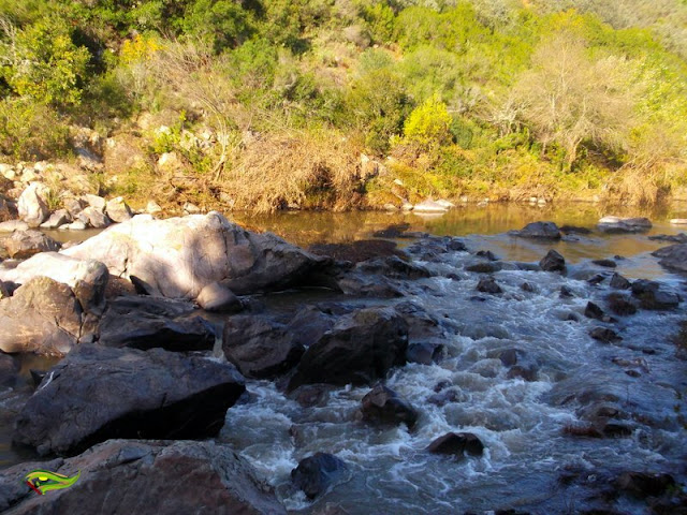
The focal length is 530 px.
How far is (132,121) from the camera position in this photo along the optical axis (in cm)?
2380

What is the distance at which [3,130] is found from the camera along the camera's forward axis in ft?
61.3

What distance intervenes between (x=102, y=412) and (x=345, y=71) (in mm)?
31061

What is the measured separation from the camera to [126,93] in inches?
957

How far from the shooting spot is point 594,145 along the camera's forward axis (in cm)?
3084

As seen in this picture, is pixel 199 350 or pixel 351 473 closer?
pixel 351 473

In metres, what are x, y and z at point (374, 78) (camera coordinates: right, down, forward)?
(1.61, -9.42, 28.14)

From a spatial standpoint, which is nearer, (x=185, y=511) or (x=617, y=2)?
(x=185, y=511)

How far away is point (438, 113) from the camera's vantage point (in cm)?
2784

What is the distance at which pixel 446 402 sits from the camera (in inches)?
285

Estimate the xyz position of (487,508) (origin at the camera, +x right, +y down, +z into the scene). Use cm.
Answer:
(140, 243, 518)

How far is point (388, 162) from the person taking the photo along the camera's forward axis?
2609 centimetres

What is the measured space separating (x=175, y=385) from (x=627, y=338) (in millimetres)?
7978

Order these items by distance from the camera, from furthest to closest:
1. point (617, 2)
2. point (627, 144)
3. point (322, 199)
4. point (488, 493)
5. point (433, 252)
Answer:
point (617, 2)
point (627, 144)
point (322, 199)
point (433, 252)
point (488, 493)

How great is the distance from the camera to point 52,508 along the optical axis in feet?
11.1

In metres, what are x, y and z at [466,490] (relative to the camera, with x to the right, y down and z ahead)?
(1.26, 2.39, 5.46)

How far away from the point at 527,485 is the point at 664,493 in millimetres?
1302

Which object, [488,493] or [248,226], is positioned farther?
[248,226]

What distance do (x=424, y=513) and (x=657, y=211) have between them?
83.5ft

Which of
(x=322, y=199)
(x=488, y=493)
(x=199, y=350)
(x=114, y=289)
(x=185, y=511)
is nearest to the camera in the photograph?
(x=185, y=511)

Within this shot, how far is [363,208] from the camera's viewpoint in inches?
904

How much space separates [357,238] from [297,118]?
34.1 feet

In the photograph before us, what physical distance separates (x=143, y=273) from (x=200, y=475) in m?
8.08
